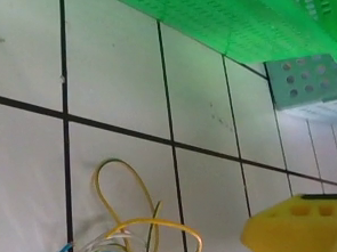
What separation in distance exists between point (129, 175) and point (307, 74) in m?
0.273

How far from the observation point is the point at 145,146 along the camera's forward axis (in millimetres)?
288

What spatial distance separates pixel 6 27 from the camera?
0.703ft

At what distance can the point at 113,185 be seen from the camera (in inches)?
10.00

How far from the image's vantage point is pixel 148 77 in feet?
1.017

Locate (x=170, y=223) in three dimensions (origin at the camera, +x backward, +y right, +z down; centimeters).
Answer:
(-27.1, 0.1, 5.6)

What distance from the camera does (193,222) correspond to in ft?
1.024

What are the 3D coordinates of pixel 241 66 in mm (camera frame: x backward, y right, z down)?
(-452, 70, -58)

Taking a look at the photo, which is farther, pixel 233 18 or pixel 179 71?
pixel 179 71

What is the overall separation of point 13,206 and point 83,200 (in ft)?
0.147

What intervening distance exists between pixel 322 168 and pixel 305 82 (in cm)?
14.4

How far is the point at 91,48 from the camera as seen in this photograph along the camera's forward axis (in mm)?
267

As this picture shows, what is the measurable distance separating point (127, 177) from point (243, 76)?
0.220 m

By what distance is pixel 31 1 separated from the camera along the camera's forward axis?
0.233m

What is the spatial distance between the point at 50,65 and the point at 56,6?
39 mm

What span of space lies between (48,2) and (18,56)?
4.5 cm

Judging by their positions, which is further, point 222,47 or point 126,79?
point 222,47

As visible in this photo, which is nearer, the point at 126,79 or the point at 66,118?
the point at 66,118

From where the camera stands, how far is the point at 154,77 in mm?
317

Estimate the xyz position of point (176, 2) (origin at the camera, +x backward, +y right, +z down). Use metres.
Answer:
(-0.291, 0.005, -0.080)

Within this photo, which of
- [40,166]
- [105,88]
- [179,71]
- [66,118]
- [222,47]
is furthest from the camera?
[222,47]

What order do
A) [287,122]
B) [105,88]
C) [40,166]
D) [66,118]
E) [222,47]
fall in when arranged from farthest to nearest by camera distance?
[287,122], [222,47], [105,88], [66,118], [40,166]

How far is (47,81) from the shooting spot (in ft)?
0.754
